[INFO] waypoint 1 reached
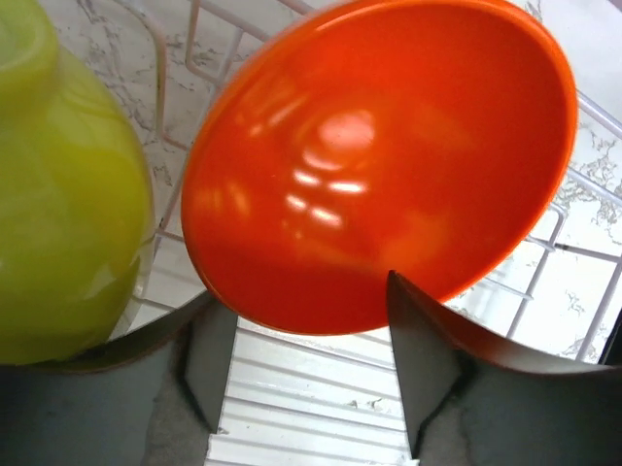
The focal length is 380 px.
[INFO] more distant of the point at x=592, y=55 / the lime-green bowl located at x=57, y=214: the point at x=592, y=55
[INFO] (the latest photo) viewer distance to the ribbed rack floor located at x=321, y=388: 20.2 cm
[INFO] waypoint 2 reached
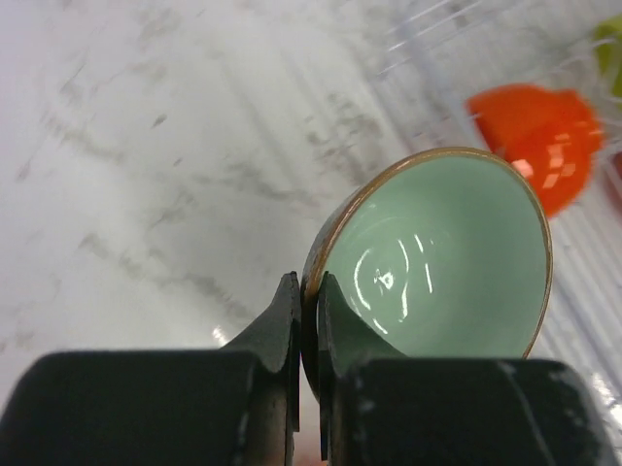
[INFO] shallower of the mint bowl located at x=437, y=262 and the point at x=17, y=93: the mint bowl located at x=437, y=262
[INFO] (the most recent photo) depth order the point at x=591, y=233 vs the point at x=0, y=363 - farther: the point at x=591, y=233
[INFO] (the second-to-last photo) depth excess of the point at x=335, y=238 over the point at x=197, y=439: 5.2 cm
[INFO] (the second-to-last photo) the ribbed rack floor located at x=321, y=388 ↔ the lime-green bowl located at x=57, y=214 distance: 16.7 cm
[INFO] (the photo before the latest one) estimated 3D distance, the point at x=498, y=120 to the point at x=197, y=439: 12.8 cm
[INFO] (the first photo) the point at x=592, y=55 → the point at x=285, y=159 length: 20.5 cm
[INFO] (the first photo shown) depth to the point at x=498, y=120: 12.1 cm
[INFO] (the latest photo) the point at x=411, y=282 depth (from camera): 17.6 cm
